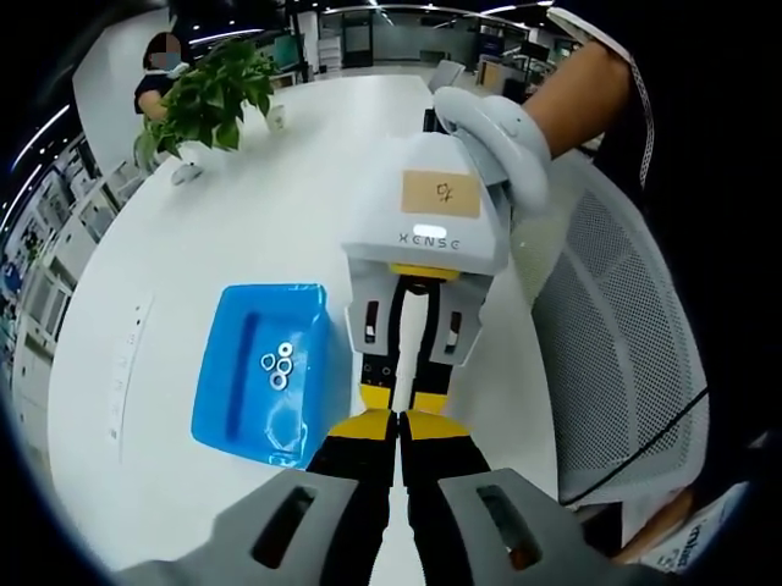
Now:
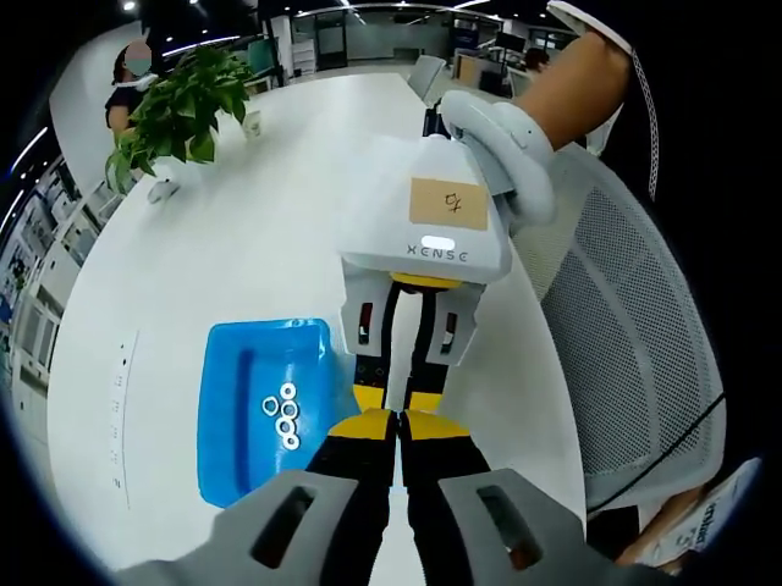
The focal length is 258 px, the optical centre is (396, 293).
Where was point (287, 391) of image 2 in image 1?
[285, 349]
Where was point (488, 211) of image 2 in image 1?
moved
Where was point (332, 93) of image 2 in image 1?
[355, 91]
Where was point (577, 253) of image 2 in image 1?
[568, 253]
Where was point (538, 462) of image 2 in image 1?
[511, 446]
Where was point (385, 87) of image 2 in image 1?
[406, 88]
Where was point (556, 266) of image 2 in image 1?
[548, 266]
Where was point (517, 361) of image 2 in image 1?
[498, 347]
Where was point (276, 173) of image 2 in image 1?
[295, 164]
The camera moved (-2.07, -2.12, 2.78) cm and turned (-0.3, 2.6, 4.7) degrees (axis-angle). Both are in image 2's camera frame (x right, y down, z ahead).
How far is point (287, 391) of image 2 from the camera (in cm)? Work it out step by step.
Match in image 1: (285, 349)
Lens distortion: too large to triangulate
Depth ≈ 21.8 cm
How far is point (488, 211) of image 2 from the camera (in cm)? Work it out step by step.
Match in image 1: it moved, so can't triangulate
Depth ≈ 7.7 cm
